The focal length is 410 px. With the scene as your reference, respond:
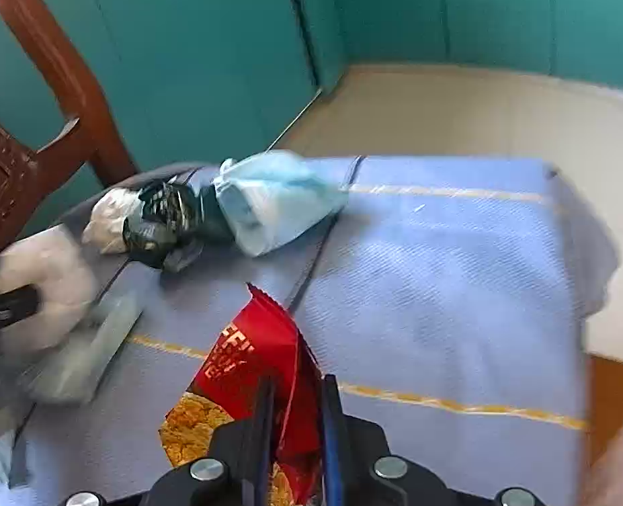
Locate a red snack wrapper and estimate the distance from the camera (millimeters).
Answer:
[266, 359], 121 millimeters

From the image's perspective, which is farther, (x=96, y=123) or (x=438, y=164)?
(x=96, y=123)

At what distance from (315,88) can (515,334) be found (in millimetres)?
1388

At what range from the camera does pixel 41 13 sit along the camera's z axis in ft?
0.94

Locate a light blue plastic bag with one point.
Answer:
(273, 199)

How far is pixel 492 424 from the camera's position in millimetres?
160

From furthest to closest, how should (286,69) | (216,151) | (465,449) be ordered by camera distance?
1. (286,69)
2. (216,151)
3. (465,449)

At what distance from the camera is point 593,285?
11.61 inches

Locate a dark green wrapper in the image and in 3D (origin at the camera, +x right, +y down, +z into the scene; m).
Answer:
(160, 220), at (-0.100, -0.023, 0.262)

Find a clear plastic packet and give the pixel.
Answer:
(82, 359)

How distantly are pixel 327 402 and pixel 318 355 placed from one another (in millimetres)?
114

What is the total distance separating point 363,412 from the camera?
0.18 meters

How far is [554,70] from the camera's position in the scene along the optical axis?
1.30 meters

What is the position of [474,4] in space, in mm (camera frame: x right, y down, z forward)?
(612, -947, 1266)

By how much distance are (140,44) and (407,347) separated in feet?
2.59

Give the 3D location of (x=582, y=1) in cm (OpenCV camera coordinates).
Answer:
(98.6, -94.0, 105.5)

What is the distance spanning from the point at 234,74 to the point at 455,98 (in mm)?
792

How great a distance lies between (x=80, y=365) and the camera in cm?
22.5

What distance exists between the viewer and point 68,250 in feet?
0.77

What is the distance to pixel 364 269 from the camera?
0.820ft

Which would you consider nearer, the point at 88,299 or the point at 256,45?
the point at 88,299
